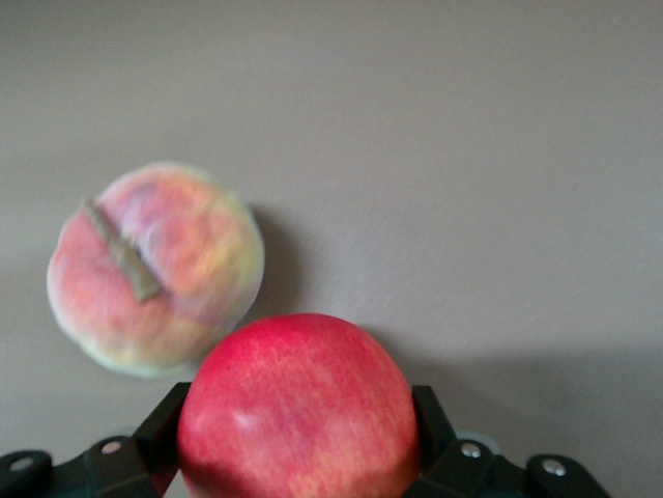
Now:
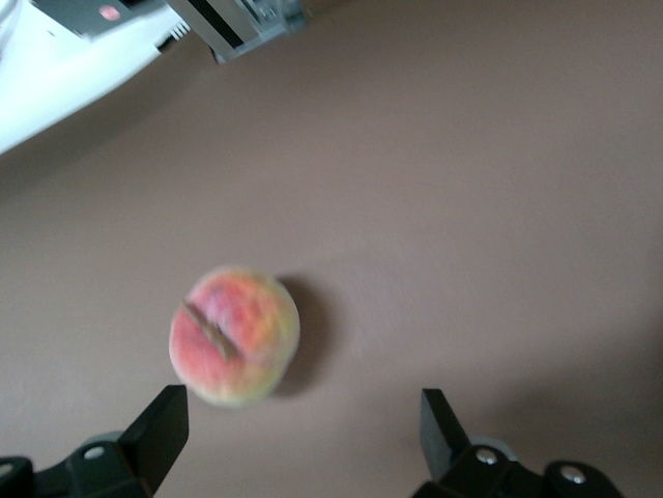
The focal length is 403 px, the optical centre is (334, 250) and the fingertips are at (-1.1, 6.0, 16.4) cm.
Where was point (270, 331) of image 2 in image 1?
[222, 267]
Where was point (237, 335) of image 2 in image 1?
[167, 264]
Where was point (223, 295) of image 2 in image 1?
[154, 199]
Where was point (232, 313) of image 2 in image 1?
[165, 229]
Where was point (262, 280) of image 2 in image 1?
[222, 192]
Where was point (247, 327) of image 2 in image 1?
[185, 253]
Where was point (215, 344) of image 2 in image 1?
[127, 273]
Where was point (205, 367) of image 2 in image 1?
[102, 308]
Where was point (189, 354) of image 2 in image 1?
[78, 282]
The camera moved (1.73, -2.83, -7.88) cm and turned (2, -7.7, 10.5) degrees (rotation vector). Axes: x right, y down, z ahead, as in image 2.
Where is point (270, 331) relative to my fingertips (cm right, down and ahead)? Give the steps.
In image 1: (222, 267)
Lens distortion: small
Corrected for the turn = (222, 267) rotated by (-2, 7.7, -10.5) degrees = (284, 295)
Shift in y = 295 - 331 = -36 px
Pixels from centre = 295 - 250 = 45 px
Depth = (focal length * move down - pixels from centre * move ahead) / shift = (403 * (-2.83) - 45 * (-7.88)) / (-36) = (-1140.49 - (-354.6)) / (-36) = -785.89 / (-36) = 21.8 cm
Right of the camera = (x - centre x) * depth / focal length = (270 - 334) * 21.8 / 403 = -3.5 cm
Down from the camera = (y - centre y) * depth / focal length = (331 - 250) * 21.8 / 403 = 4.4 cm
Offset = (right, down, depth) - fingertips = (-3.5, 4.4, 21.8) - (-1.1, 6.0, 16.4) = (-2.4, -1.6, 5.4) cm
Would the fingertips close on that exact spot? no
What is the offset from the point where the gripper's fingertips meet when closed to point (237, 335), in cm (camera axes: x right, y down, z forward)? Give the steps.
In image 1: (167, 264)
Lens distortion: small
Corrected for the turn = (167, 264) rotated by (-2, 7.7, -10.5) degrees = (233, 301)
Shift in y = 301 - 335 = -34 px
Pixels from centre = 301 - 250 = 51 px
Depth = (focal length * move down - pixels from centre * move ahead) / shift = (403 * (-2.83) - 51 * (-7.88)) / (-34) = (-1140.49 - (-401.88)) / (-34) = -738.61 / (-34) = 21.7 cm
Right of the camera = (x - centre x) * depth / focal length = (237 - 334) * 21.7 / 403 = -5.2 cm
Down from the camera = (y - centre y) * depth / focal length = (335 - 250) * 21.7 / 403 = 4.6 cm
Offset = (right, down, depth) - fingertips = (-5.2, 4.6, 21.7) - (-1.1, 6.0, 16.4) = (-4.1, -1.4, 5.3) cm
Would the fingertips close on that exact spot? no
